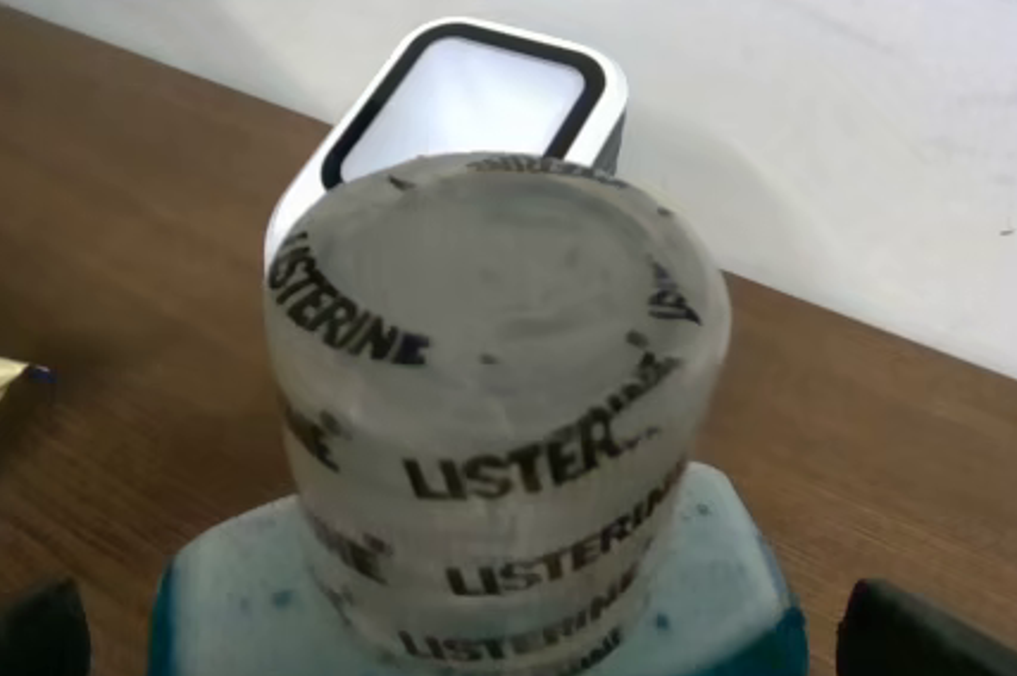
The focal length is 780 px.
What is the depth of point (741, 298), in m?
0.315
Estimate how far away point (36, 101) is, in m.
0.430
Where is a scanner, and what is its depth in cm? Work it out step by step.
Location: (472, 108)
Opposite edges: (315, 150), (621, 69)
Size in the image = √((621 − 315)² + (150 − 69)²) = 317 px
Physical size ≈ 10.7 cm
Distance from the camera = focal length × physical size / size in the image = 780 × 10.7 / 317 = 26.3 cm
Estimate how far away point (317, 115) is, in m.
0.417
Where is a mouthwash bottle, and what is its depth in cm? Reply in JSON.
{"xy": [491, 386], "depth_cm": 4.6}
